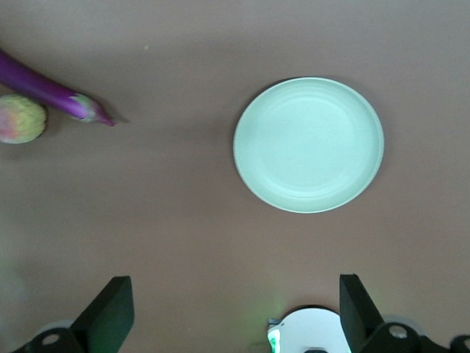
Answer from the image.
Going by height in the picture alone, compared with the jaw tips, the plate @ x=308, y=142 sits higher.
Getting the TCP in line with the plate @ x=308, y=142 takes 9 cm to the right and 3 cm up.
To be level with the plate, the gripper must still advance 39 cm.
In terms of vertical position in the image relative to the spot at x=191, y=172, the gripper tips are further down.
